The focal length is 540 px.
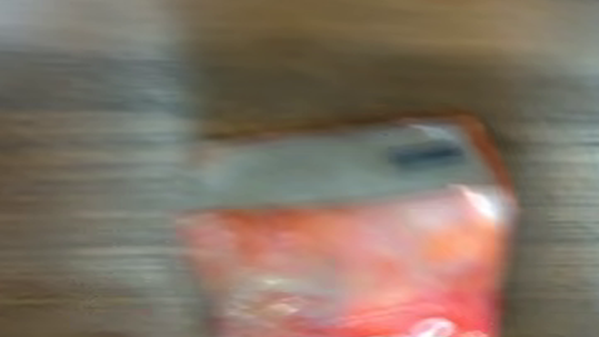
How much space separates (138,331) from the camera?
5.66 inches

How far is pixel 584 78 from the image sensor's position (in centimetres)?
9.2

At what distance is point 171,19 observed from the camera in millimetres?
94

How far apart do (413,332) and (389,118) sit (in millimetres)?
39

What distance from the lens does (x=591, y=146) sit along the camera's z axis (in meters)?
0.10

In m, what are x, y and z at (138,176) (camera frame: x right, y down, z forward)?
(-0.031, 0.002, 0.114)

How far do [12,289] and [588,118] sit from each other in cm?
13.4

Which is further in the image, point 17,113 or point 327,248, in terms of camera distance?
point 17,113

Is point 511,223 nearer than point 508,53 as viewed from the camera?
No

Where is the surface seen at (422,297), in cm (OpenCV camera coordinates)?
(2.1, 2.2, 8.9)

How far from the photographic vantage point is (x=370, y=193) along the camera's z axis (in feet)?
0.27

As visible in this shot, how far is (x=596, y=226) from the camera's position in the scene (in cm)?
11.2

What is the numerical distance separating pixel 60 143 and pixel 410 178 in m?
0.07

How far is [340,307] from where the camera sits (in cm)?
9.2

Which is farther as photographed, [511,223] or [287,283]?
[511,223]

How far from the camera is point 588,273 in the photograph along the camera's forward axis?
120 millimetres

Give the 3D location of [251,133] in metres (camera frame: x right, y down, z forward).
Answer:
(-0.008, -0.006, 0.104)

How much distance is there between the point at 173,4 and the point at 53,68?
2.6 centimetres

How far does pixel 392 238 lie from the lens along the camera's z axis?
0.08 meters

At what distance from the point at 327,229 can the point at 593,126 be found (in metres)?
0.06
